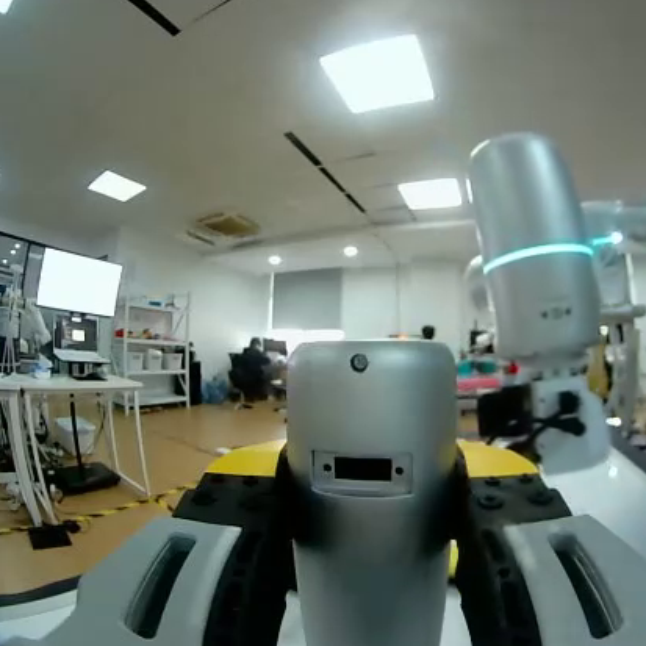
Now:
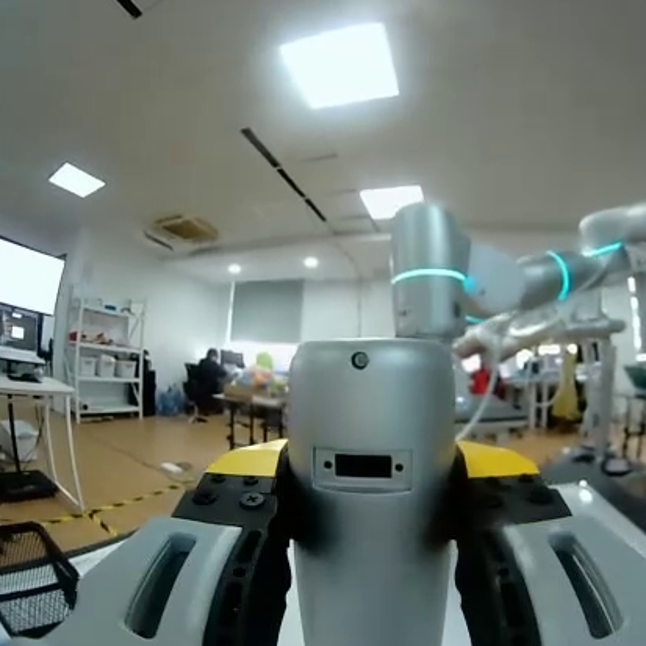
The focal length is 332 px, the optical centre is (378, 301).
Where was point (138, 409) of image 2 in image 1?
[185, 398]
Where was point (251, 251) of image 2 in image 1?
[291, 242]
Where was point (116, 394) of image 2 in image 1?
[163, 386]
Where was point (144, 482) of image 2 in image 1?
[202, 467]
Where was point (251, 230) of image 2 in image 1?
[291, 224]
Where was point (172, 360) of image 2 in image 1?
[216, 350]
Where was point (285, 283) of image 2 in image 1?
[325, 272]
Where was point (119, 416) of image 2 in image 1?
[167, 407]
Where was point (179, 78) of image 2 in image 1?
[220, 89]
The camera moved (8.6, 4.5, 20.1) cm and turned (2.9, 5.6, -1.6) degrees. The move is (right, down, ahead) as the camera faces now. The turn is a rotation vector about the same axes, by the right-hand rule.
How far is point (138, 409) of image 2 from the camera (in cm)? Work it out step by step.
Match in image 1: (185, 398)
Lens distortion: too large to triangulate
Depth by eye: about 357.7 cm
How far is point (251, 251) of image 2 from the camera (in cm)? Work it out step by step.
Match in image 1: (291, 242)
Lens distortion: too large to triangulate
Depth by eye: about 436.2 cm
